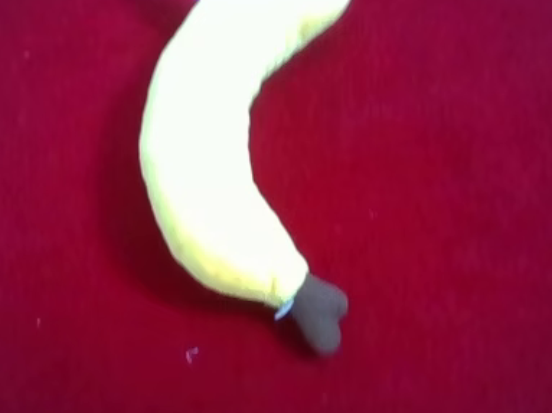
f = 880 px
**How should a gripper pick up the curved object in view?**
Grip it gently across the middle of its curved body, since it looks soft and squeezable.

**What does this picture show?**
It shows a curved yellow toy banana with a dark brown tip on a red surface.

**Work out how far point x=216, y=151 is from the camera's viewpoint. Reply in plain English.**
That's 35.2 centimetres.

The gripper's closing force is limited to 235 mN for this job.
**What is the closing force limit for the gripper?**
235 mN

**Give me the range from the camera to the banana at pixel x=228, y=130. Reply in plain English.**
It's 36.1 centimetres away.

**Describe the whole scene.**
A yellow plush banana with a dark brown end lies on a deep red, fabric-like surface. Its upper end is cut off by the top edge of the photo, and its middle is brightly washed out by the light. A few tiny pale specks are scattered on the red surface.

